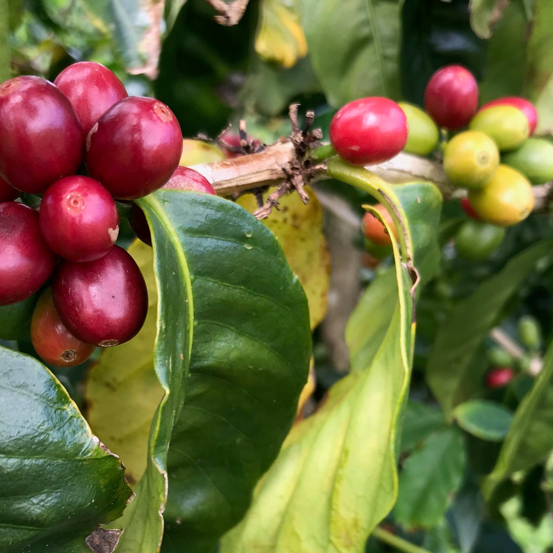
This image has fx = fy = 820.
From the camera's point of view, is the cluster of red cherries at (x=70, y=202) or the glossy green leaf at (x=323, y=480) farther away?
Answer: glossy green leaf
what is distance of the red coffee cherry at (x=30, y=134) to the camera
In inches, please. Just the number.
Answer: 4.2
